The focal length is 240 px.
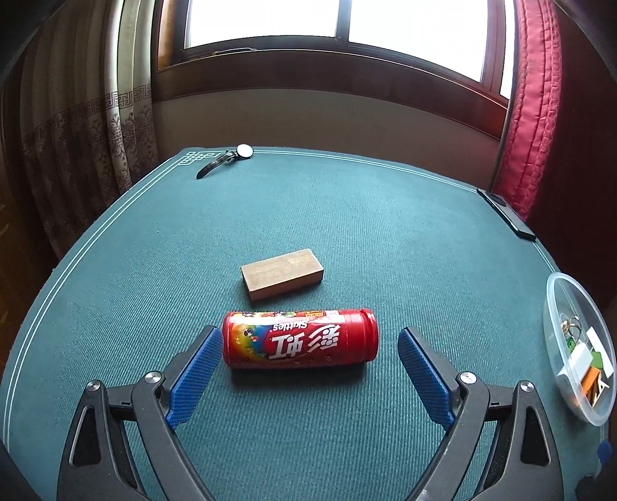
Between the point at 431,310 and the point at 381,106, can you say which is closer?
the point at 431,310

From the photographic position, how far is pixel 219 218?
24.6cm

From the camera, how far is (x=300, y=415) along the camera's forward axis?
0.385 ft

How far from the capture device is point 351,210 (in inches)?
10.78

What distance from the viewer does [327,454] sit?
0.329 ft

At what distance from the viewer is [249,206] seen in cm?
26.6

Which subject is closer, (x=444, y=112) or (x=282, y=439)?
(x=282, y=439)

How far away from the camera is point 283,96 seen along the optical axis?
0.494 meters

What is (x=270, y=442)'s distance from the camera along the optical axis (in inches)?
4.08

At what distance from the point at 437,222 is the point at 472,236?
0.059m

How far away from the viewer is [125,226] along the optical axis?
23.1cm

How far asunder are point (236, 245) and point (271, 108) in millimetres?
486

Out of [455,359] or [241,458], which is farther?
[455,359]

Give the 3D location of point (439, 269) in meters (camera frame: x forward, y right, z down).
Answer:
(0.214, 0.131, 0.008)

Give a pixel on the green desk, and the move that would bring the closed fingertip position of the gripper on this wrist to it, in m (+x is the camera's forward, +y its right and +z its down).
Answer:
(154,270), offset (0.056, -0.142, -0.026)

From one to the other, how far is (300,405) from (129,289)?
173 millimetres

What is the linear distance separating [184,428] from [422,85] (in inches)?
28.69

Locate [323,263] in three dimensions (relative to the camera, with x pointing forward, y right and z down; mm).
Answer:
(208, 13, 1)
